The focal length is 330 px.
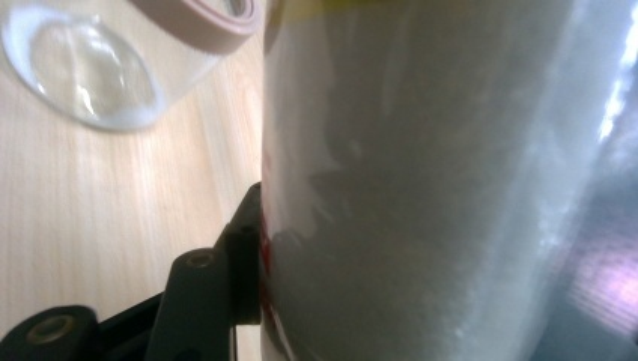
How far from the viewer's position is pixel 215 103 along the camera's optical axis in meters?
0.26

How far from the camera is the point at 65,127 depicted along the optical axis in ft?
0.51

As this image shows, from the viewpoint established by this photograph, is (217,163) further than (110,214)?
Yes

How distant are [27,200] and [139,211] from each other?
44mm

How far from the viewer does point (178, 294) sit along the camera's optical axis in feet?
0.20

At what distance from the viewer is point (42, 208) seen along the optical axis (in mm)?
135

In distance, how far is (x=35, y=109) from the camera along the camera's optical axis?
0.15 metres

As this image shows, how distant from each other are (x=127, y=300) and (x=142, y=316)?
0.10 m

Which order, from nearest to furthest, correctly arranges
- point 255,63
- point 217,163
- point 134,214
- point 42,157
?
1. point 42,157
2. point 134,214
3. point 217,163
4. point 255,63

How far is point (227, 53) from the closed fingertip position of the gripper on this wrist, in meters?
0.09

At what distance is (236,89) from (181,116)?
0.262 ft

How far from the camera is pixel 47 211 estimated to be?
5.34 inches

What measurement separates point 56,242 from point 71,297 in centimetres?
2.3

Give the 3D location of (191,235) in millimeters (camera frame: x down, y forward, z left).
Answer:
(31, 186, 72)

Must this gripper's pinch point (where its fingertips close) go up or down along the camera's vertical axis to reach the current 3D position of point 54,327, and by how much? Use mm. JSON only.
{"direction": "down", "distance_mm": 18}

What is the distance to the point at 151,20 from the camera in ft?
0.39

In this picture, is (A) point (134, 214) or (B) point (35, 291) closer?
(B) point (35, 291)

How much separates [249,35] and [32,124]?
105 mm

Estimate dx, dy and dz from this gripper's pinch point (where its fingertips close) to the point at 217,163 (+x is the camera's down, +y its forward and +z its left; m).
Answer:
(-0.019, 0.115, 0.079)

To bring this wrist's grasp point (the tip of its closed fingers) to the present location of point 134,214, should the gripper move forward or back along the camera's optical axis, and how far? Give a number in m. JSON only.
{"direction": "forward", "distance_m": 0.052}

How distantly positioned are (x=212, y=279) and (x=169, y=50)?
10.8 cm

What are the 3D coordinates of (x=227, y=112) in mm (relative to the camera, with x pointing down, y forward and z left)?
(-55, 263, 73)

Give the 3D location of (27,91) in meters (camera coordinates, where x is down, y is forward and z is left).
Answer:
(-0.041, 0.150, 0.134)

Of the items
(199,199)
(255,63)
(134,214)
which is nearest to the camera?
(134,214)

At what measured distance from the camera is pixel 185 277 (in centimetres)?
6.5

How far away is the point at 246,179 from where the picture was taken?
0.799 feet

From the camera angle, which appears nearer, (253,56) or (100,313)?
(100,313)
